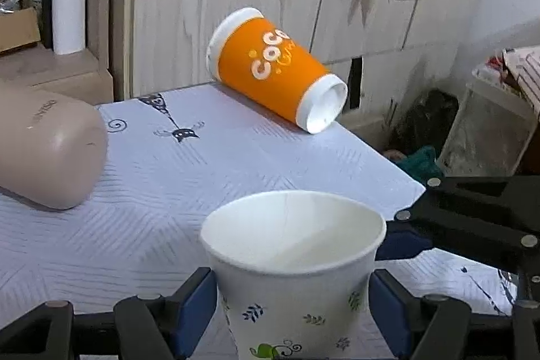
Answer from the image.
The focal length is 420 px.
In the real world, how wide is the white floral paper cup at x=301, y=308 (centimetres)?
Approx. 5.6 centimetres

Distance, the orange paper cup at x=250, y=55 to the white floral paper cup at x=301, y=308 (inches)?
Approx. 12.2 inches

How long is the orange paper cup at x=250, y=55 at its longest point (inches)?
Approx. 5.9 inches

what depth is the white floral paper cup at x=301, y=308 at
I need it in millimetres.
Approx. 133 millimetres

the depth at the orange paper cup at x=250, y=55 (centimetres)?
Approx. 39.5 centimetres

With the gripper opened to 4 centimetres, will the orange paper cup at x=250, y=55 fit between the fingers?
Nope

